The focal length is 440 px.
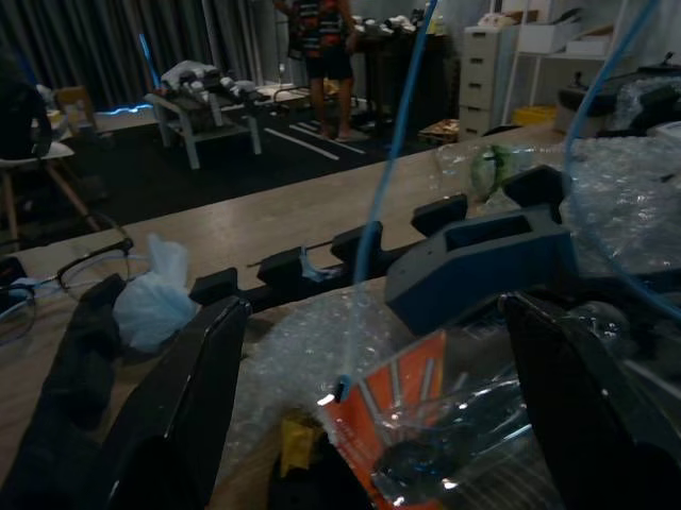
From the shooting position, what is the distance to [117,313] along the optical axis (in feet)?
0.962

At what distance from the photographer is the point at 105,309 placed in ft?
0.989

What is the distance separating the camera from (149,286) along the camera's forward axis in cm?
30.0

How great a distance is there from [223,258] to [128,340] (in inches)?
5.71

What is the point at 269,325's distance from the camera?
1.044ft

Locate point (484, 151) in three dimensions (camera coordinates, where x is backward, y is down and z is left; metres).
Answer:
(-0.487, -0.109, -0.159)

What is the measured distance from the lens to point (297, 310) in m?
0.264

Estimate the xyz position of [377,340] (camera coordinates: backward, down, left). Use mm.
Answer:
(-237, 50, -19)

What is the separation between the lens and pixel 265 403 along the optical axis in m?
0.205

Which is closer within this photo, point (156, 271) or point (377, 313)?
point (377, 313)

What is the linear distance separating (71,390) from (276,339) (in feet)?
0.361

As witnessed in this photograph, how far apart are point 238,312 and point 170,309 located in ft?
0.719

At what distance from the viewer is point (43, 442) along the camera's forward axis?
0.203m

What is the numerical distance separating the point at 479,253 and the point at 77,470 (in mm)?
213

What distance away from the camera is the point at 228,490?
0.195 m

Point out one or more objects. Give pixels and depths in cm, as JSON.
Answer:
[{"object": "packet", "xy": [426, 424], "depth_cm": 16.3}]

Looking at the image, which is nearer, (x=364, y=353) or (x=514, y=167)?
(x=364, y=353)
